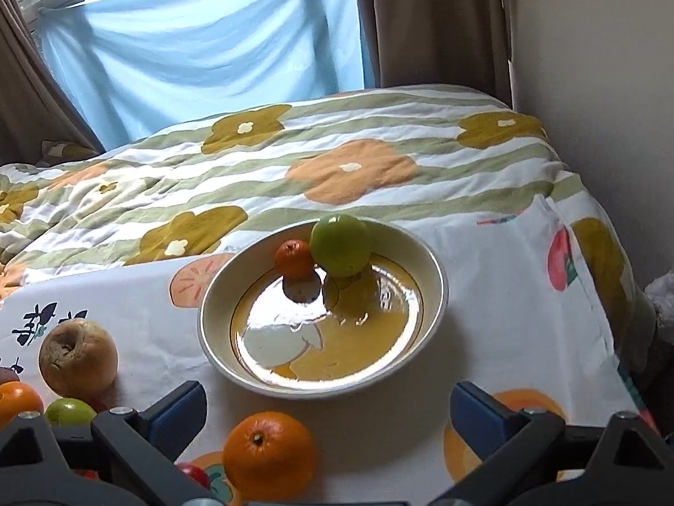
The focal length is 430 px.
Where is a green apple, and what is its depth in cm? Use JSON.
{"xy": [340, 238], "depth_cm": 35.5}
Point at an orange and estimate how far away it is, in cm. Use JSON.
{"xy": [270, 451], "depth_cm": 22.8}
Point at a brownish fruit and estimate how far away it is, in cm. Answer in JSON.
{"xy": [78, 356], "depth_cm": 29.8}
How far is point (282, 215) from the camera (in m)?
0.82
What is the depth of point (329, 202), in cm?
83.2
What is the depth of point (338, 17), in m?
1.37
